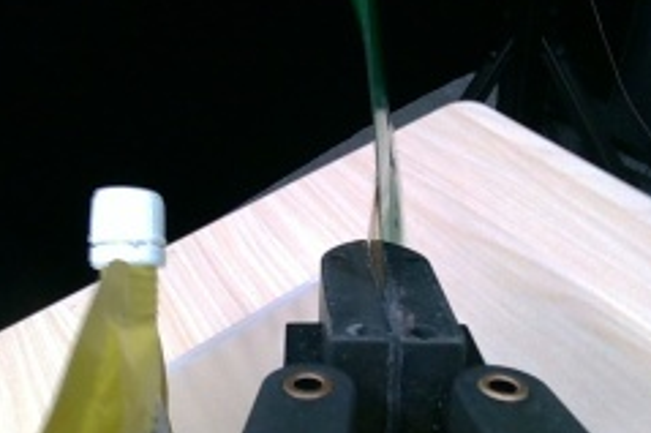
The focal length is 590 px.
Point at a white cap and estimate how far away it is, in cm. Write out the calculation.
Position in the image: (129, 230)
Edge pixels: (88, 227), (164, 227)
Span in pixels = 164 − 88 = 76 px
Actual span ≈ 2.0 cm
Depth = focal length × actual span / span in pixels = 590 × 2.0 / 76 = 15.5 cm
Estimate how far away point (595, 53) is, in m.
1.254
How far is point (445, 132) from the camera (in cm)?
49.3
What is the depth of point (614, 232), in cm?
38.9
